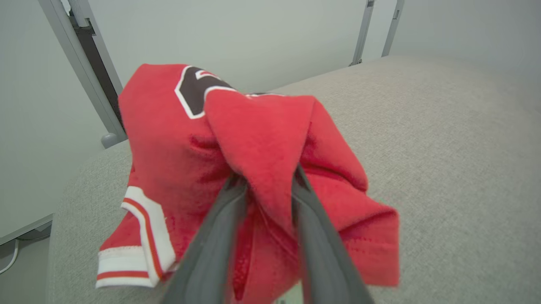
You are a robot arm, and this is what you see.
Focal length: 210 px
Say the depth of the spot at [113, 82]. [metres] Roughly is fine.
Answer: Close to 0.48m.
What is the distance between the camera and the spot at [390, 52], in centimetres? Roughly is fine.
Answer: Approximately 94cm.
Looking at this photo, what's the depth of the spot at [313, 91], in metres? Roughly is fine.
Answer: Depth: 0.41m.
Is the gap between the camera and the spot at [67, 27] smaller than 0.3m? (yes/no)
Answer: No
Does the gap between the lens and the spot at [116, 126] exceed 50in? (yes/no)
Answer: No
